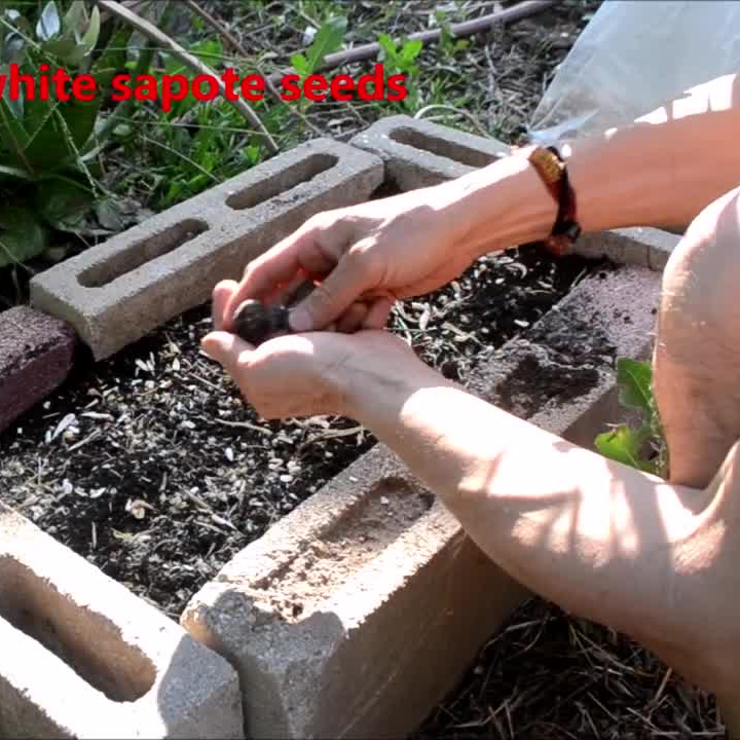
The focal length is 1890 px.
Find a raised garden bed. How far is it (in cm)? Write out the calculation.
Location: (207, 446)
Edges: (27, 515), (612, 267)
Apparent size = sqrt((612 - 27)**2 + (515 - 267)**2) = 635 px
True size ~ 50.3 cm
Distance = focal length * true size / apparent size = 1890 * 50.3 / 635 = 149.7 cm
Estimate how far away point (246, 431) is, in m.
1.522
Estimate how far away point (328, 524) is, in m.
1.347
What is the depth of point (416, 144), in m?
1.780
